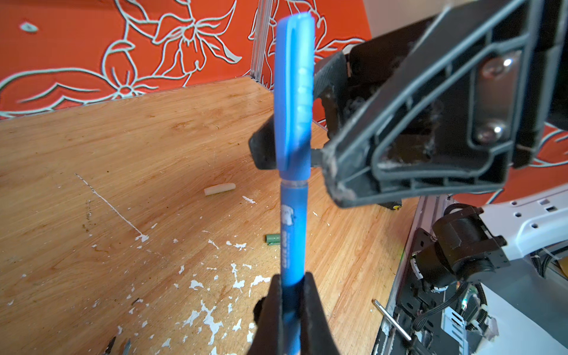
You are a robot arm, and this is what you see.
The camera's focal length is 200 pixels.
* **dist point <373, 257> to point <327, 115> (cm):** 34.5
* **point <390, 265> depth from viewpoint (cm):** 38.2
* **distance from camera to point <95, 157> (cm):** 37.0
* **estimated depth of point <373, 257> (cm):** 38.3
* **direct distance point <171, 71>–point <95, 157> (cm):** 33.4
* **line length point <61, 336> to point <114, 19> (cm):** 54.8
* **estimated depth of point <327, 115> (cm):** 13.0
